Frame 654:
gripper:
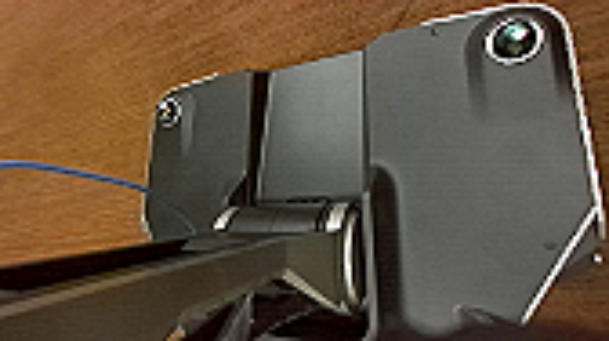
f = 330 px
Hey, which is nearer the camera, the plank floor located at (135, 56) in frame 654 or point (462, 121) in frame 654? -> Point (462, 121) in frame 654.
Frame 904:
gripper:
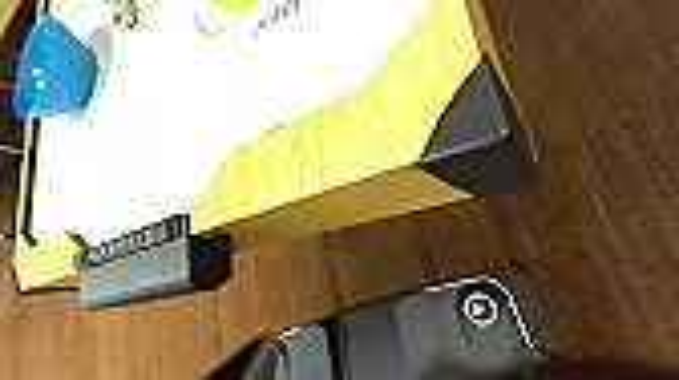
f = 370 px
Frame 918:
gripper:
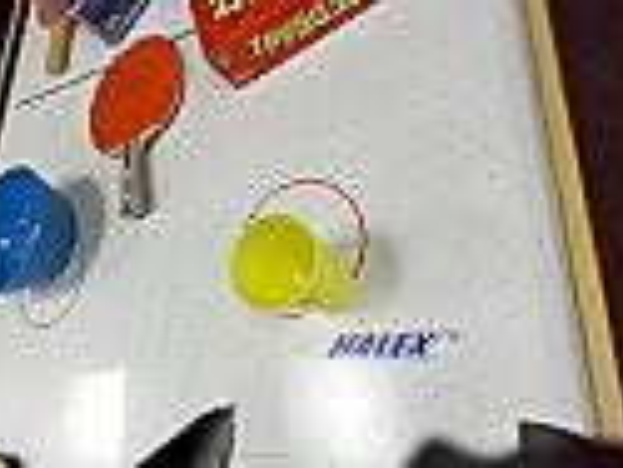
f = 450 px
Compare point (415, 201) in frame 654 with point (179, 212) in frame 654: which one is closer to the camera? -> Point (415, 201) in frame 654.
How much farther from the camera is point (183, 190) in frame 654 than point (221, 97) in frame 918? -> 0.079 m.
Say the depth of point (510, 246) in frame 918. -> 0.306 m.
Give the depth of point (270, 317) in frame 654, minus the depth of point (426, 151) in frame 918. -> -0.048 m.
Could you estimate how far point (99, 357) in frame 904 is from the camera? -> 1.956 m.
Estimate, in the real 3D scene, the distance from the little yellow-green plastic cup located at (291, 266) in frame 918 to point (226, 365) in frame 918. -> 0.107 m.
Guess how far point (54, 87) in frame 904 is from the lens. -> 0.509 m.
